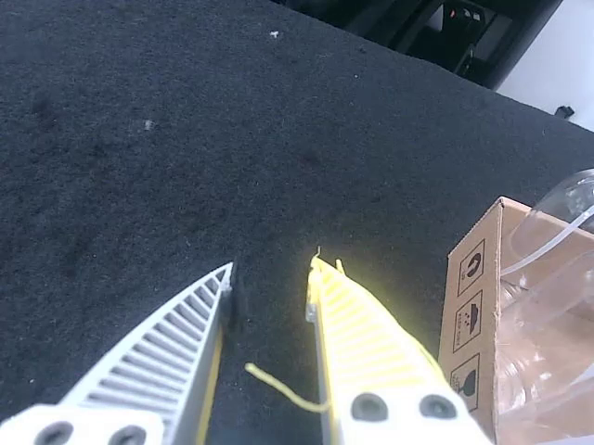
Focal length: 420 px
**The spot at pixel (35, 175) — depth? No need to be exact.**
22 centimetres.

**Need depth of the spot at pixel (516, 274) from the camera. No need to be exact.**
23 centimetres.

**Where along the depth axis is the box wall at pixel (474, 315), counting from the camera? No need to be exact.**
19 centimetres.

